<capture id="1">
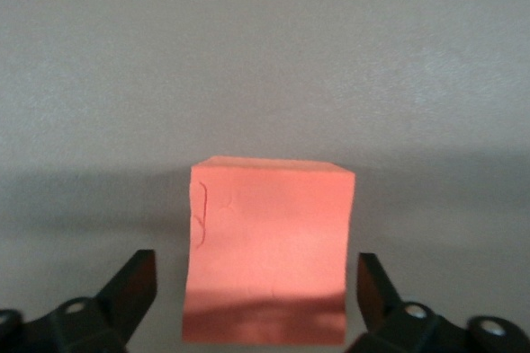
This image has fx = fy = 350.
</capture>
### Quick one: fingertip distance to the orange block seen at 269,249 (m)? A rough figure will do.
0.05

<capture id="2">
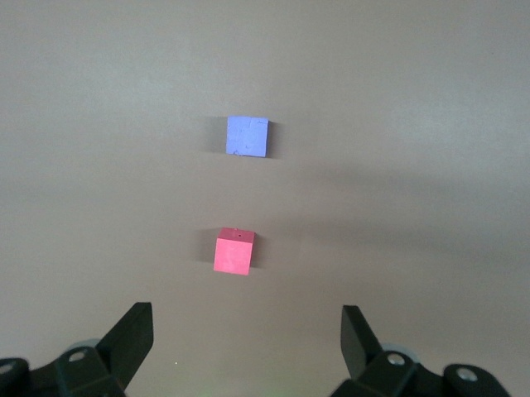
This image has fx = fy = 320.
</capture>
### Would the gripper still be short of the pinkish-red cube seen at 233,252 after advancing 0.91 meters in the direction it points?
No

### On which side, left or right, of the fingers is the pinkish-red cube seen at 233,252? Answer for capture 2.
left

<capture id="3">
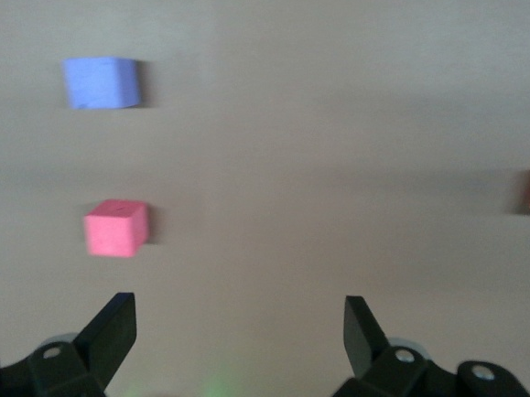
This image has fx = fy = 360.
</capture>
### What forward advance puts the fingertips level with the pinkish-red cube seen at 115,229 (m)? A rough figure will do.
0.31

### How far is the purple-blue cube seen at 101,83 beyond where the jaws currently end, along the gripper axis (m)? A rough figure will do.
0.27

